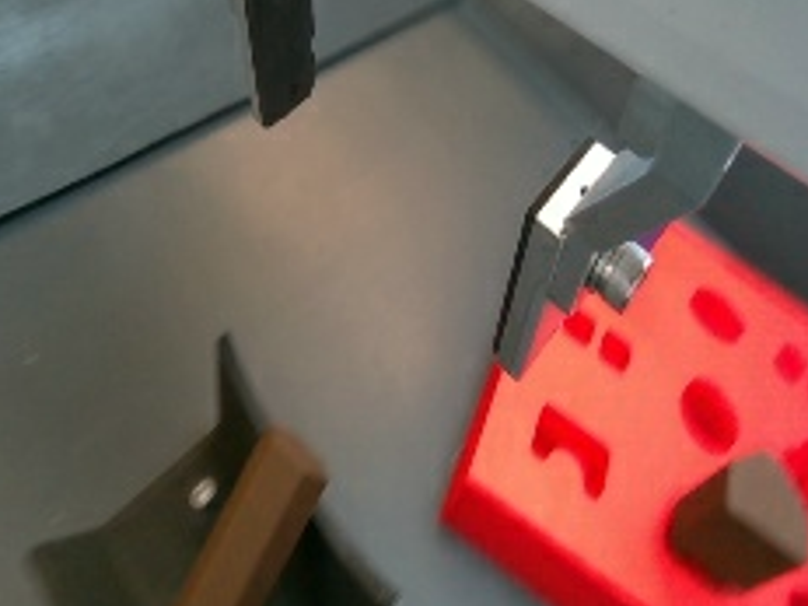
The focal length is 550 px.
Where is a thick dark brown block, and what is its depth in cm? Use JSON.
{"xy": [750, 520], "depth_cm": 24.4}
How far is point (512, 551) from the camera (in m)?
0.299
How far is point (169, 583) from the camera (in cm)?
26.8
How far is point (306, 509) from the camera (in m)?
0.230
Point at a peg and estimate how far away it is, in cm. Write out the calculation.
Pixel: (229, 590)
Opposite edges: (195, 568), (263, 603)
Size in the image = √((263 − 195)² + (603 − 568)²) = 76 px
Real size ≈ 3.1 cm
Distance from the camera = focal length × real size ÷ size in the image = 550 × 3.1 ÷ 76 = 22.4 cm
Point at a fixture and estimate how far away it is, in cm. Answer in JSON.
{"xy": [124, 579], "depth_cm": 26.5}
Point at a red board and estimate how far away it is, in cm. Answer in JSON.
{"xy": [624, 492], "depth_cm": 29.5}
